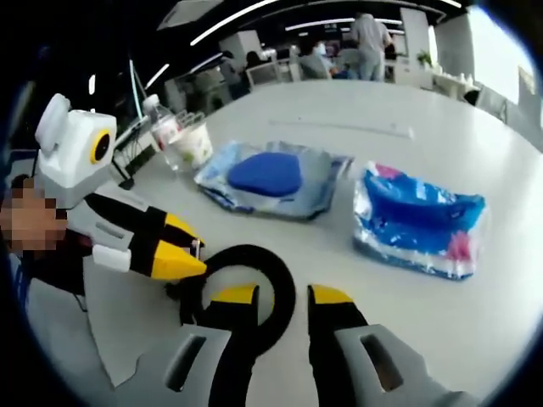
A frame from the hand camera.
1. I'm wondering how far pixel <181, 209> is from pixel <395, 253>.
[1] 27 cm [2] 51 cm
1
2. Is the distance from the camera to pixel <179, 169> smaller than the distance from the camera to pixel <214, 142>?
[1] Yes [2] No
1
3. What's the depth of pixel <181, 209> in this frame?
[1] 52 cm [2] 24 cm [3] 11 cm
2
